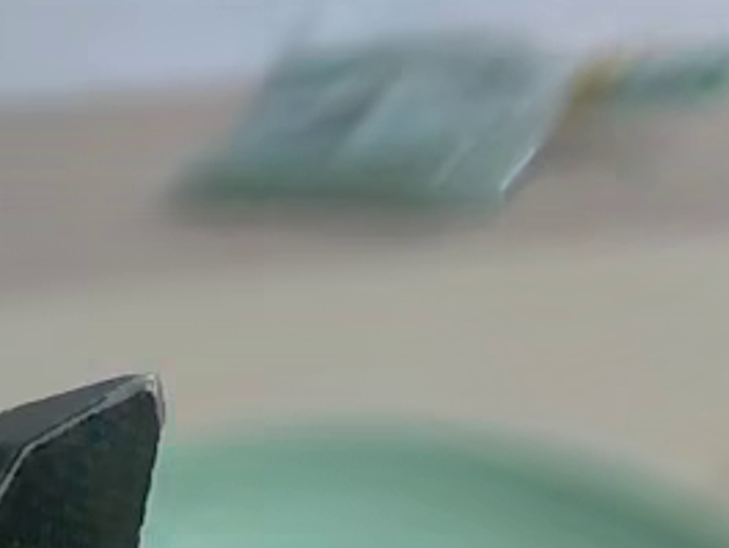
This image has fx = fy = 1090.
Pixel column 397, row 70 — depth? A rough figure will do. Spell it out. Nineteen inches.
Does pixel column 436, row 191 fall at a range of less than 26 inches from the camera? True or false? True.
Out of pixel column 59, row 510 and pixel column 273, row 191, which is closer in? Pixel column 59, row 510.
